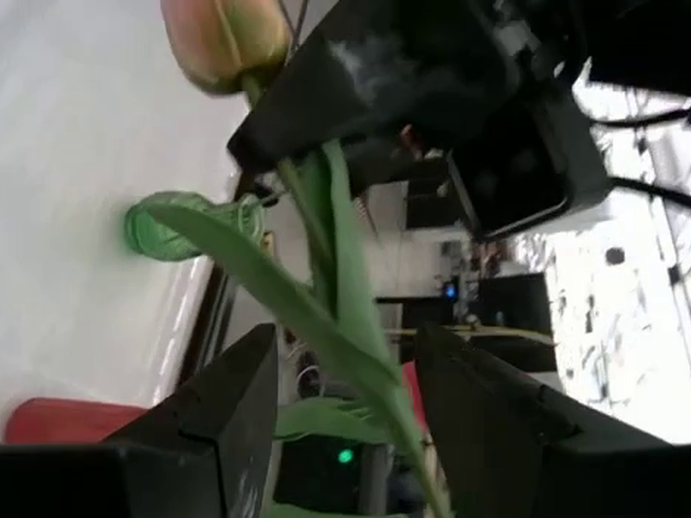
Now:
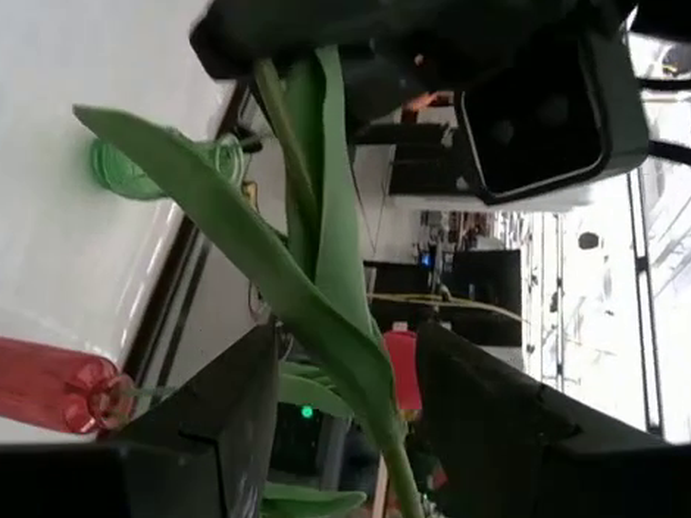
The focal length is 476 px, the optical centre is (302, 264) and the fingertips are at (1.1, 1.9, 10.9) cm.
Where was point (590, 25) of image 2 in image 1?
[545, 91]
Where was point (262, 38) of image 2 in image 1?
[282, 143]
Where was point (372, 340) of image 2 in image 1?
[390, 368]
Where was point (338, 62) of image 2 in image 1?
[340, 149]
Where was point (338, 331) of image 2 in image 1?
[362, 363]
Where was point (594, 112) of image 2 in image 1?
[554, 162]
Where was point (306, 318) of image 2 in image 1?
[335, 354]
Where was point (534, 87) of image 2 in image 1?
[508, 138]
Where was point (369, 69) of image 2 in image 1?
[366, 146]
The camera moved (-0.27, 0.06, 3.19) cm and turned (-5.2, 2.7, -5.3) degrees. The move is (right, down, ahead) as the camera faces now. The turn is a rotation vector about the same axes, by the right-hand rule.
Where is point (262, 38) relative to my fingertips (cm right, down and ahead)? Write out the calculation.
Match in image 1: (282, 143)
Lens distortion: small
With the camera's turn undone = (282, 143) rotated by (5.2, -2.7, 5.3) degrees = (272, 93)
Parallax in y = 93 - 38 = 55 px
Pixels from centre = 93 - 264 = -171 px
Depth = (focal length * move down - pixels from centre * move ahead) / parallax = (476 * 0.06 - (-171) * 3.19) / 55 = (28.56 - (-545.49)) / 55 = 574.05 / 55 = 10.4 cm
Right of the camera = (x - centre x) * depth / focal length = (262 - 302) * 10.4 / 476 = -0.9 cm
Down from the camera = (y - centre y) * depth / focal length = (38 - 264) * 10.4 / 476 = -4.9 cm
Offset = (right, down, depth) - fingertips = (-0.9, -4.9, 10.4) - (1.1, 1.9, 10.9) = (-2.0, -6.8, -0.5) cm
If I closed now, would that point be between the fingertips? no
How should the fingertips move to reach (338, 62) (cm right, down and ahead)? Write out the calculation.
Match in image 1: (340, 149)
Lens distortion: small
With the camera's turn undone = (340, 149) rotated by (5.2, -2.7, 5.3) degrees = (331, 106)
Parallax in y = 106 - 62 = 44 px
Pixels from centre = 106 - 264 = -158 px
Depth = (focal length * move down - pixels from centre * move ahead) / parallax = (476 * 0.06 - (-158) * 3.19) / 44 = (28.56 - (-504.02)) / 44 = 532.58 / 44 = 12.1 cm
Right of the camera = (x - centre x) * depth / focal length = (338 - 302) * 12.1 / 476 = 0.9 cm
Down from the camera = (y - centre y) * depth / focal length = (62 - 264) * 12.1 / 476 = -5.1 cm
Offset = (right, down, depth) - fingertips = (0.9, -5.1, 12.1) - (1.1, 1.9, 10.9) = (-0.2, -7.0, 1.2) cm
If I closed now, would that point be between the fingertips? no
